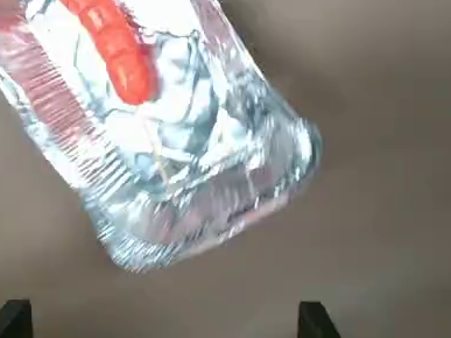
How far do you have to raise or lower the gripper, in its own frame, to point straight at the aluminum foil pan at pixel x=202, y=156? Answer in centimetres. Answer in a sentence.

The gripper's vertical error to the aluminum foil pan at pixel x=202, y=156, expressed in its own frame, is 3.3 centimetres up.

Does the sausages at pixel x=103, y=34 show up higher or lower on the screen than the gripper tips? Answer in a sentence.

In the picture, the sausages at pixel x=103, y=34 appears higher than the gripper tips.

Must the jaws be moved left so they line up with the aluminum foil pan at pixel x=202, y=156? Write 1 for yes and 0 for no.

0

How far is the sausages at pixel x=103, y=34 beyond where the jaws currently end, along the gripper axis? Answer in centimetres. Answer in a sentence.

Only counting the approach direction, the sausages at pixel x=103, y=34 is forward of the fingertip plane by 15.8 centimetres.

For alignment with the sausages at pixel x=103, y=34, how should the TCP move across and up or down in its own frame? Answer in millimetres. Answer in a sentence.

In the gripper's own frame, pointing the fingers straight at the sausages at pixel x=103, y=34 calls for a shift of 53 millimetres left and 116 millimetres up.

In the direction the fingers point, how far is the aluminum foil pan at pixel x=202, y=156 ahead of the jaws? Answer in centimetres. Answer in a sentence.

Depth-wise, along the approach, the aluminum foil pan at pixel x=202, y=156 lies in front of the fingers by 17.1 centimetres.

